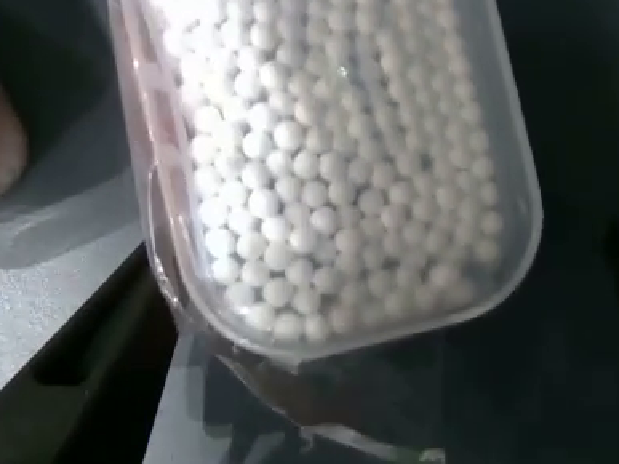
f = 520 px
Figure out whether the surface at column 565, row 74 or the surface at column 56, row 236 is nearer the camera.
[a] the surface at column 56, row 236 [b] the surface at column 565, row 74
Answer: [a] the surface at column 56, row 236
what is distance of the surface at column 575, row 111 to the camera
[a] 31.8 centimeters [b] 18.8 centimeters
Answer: [b] 18.8 centimeters
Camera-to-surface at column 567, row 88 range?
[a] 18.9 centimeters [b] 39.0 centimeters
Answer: [a] 18.9 centimeters
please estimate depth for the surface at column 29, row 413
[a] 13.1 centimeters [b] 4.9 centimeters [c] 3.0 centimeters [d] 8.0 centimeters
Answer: [d] 8.0 centimeters
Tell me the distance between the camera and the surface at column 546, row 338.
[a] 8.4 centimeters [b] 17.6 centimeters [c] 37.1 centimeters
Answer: [b] 17.6 centimeters
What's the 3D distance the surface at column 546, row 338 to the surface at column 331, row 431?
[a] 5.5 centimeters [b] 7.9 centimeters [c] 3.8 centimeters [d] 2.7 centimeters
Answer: [b] 7.9 centimeters
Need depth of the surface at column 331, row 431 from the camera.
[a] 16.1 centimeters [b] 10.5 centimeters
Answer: [a] 16.1 centimeters
